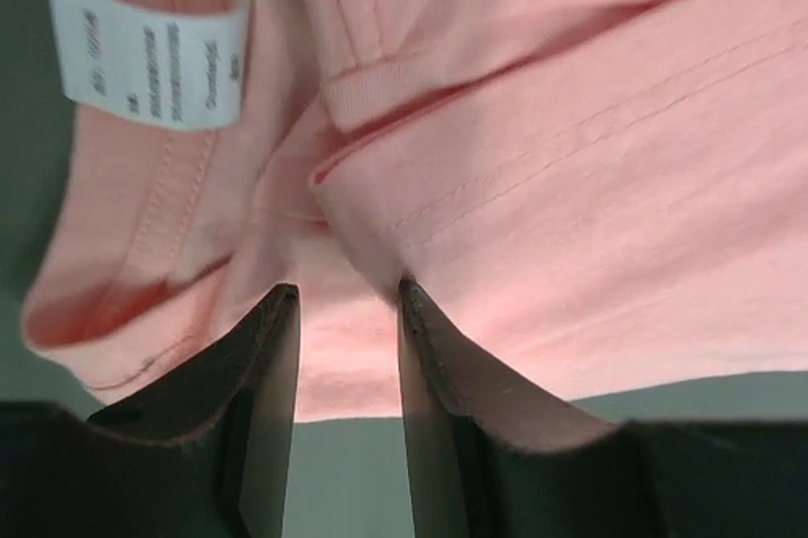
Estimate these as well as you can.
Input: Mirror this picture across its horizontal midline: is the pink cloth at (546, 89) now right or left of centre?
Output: right
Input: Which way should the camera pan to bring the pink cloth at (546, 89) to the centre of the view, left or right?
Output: right
